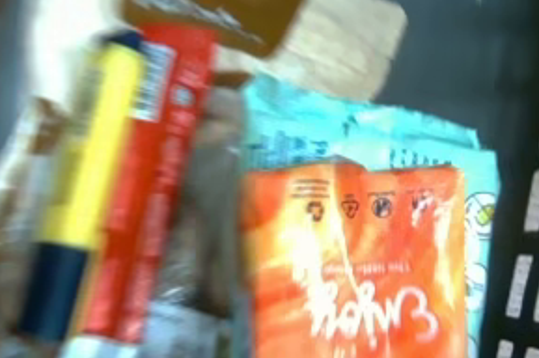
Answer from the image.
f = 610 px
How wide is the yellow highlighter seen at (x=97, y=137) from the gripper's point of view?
Around 0.8in, I'd say.
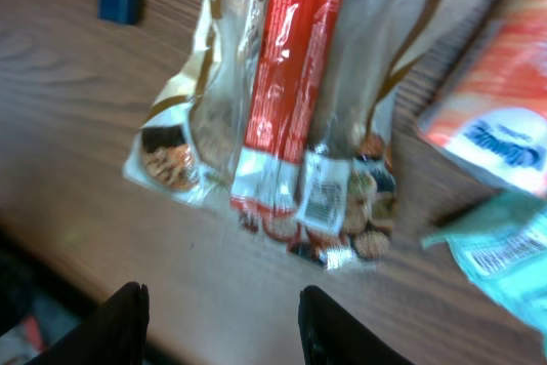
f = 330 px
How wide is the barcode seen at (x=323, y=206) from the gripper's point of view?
Around 0.6in, I'd say.
